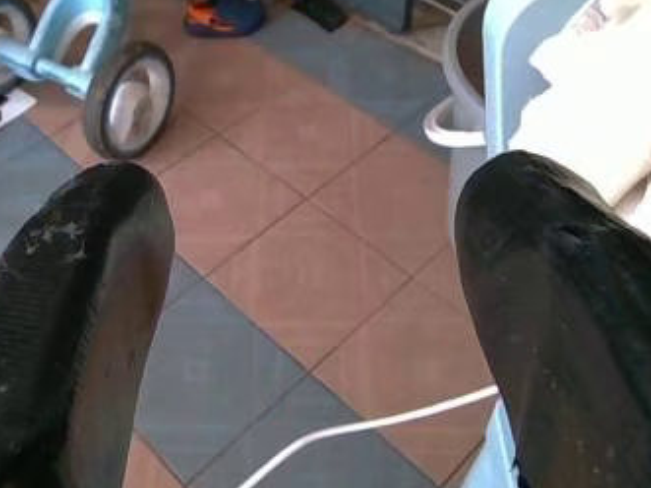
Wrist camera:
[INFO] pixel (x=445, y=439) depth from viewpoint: 37.4in
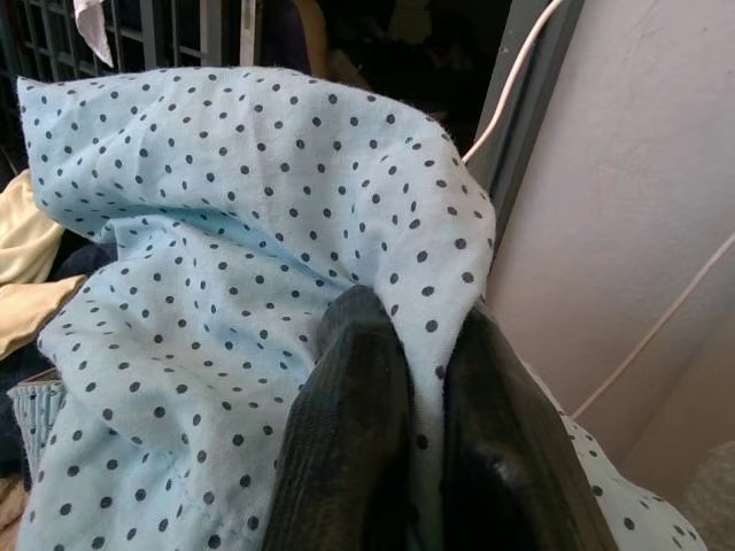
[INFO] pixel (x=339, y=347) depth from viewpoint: 2.6in
